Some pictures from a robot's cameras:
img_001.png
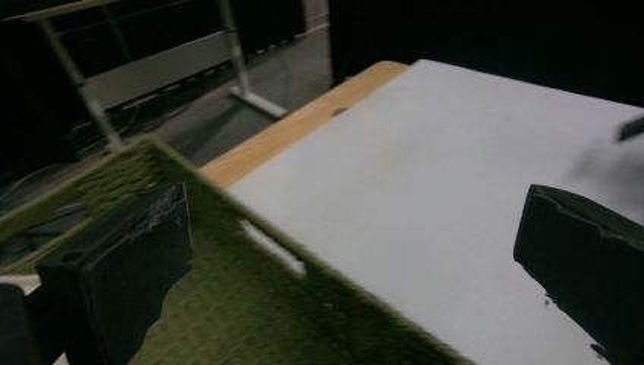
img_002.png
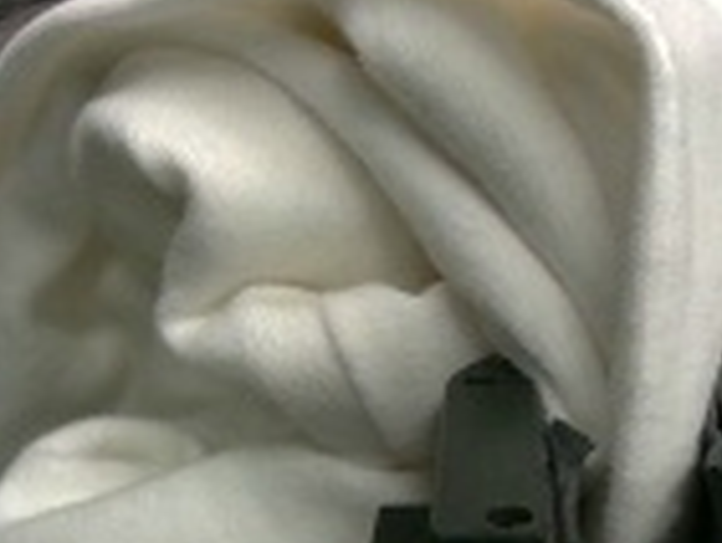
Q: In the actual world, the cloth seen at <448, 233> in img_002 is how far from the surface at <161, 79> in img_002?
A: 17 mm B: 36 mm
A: B
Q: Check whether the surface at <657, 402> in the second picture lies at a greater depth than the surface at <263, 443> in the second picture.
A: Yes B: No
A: B
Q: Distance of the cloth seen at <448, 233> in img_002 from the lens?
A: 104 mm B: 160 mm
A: A
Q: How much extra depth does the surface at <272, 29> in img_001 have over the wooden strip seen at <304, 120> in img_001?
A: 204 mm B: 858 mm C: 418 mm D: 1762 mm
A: D
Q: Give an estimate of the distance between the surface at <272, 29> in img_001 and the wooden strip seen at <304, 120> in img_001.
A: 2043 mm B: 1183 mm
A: A
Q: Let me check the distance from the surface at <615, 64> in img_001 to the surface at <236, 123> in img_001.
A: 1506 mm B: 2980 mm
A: A
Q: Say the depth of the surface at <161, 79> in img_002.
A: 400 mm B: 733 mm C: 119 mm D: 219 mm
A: C
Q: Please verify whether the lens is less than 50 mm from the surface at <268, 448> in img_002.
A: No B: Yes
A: A
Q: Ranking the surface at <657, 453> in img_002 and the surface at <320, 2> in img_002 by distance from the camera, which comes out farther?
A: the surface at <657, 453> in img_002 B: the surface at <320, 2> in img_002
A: B
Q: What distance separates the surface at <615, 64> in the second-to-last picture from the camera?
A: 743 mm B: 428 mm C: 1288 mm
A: A
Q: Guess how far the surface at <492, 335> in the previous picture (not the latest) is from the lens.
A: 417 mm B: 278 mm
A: B
